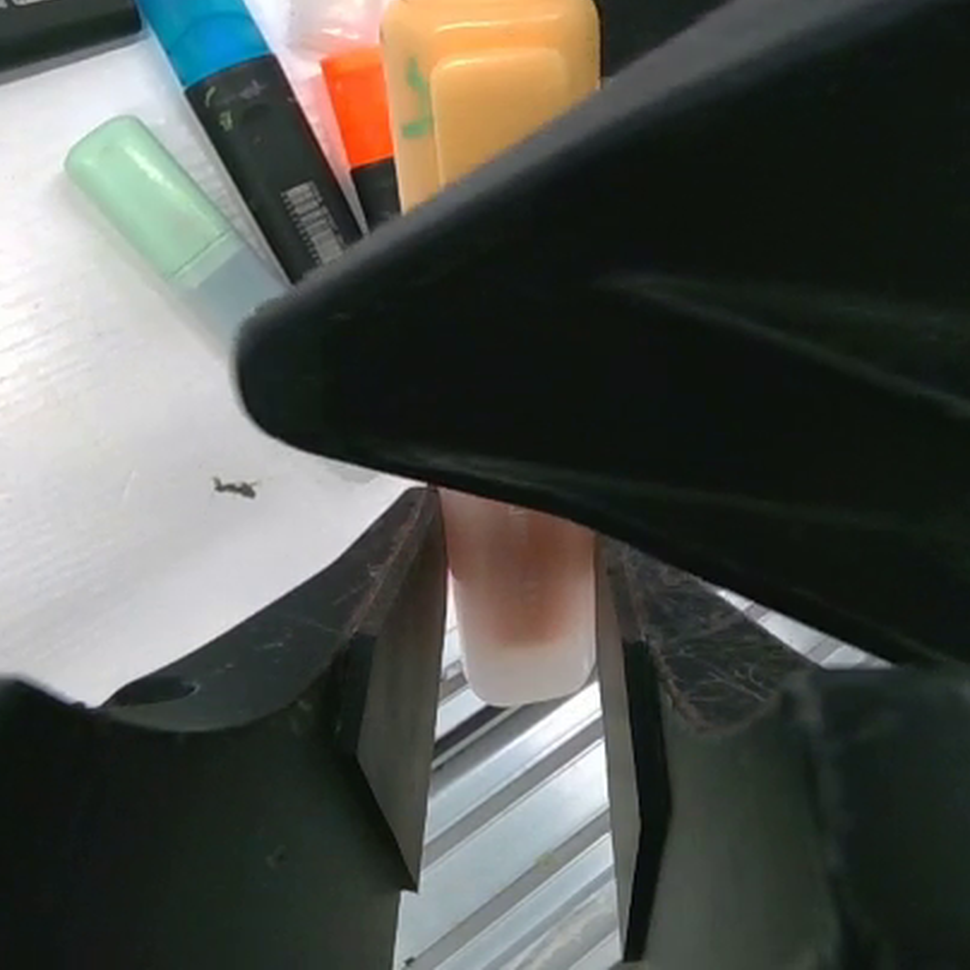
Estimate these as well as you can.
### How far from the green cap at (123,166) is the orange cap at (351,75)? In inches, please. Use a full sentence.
The orange cap at (351,75) and the green cap at (123,166) sit about 2.7 inches from each other.

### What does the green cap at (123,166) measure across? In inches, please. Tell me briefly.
For the green cap at (123,166), the width is 0.9 inches.

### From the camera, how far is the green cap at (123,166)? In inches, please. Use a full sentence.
The green cap at (123,166) is at a depth of 9.6 inches.

